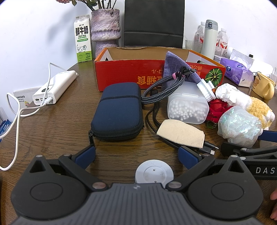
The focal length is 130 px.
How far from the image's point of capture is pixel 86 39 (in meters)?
0.471

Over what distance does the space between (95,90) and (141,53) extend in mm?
253

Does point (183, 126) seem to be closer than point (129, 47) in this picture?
Yes

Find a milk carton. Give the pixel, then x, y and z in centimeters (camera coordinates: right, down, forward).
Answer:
[82,39], at (-24.4, -34.2, 46.5)

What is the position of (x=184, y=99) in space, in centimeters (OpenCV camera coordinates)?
(6.9, -2.4, 18.1)

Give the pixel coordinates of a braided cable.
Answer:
[161,90]

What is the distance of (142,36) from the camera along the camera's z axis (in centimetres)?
46.4

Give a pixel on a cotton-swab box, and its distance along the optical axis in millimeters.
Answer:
(188,107), 183 millimeters

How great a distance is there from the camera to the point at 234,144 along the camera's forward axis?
12.4cm

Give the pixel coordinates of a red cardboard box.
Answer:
(156, 72)

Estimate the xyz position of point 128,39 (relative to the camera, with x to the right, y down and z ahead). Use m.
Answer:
(-0.036, -0.319, 0.470)

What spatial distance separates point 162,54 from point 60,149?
448 mm

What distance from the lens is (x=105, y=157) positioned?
14.9 centimetres

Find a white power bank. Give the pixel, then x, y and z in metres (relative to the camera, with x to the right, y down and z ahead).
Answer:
(55, 88), at (-0.183, -0.061, 0.242)

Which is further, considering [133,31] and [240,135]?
[133,31]

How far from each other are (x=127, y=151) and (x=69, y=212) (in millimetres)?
122

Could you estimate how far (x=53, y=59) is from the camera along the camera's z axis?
1.964 feet

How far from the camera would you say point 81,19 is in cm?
41.2

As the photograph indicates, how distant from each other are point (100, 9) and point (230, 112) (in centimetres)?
54.5

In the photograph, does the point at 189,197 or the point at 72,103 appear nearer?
the point at 189,197

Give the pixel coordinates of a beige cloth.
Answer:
[182, 134]

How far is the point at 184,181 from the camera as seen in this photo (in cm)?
6.2

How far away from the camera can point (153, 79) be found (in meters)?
0.274
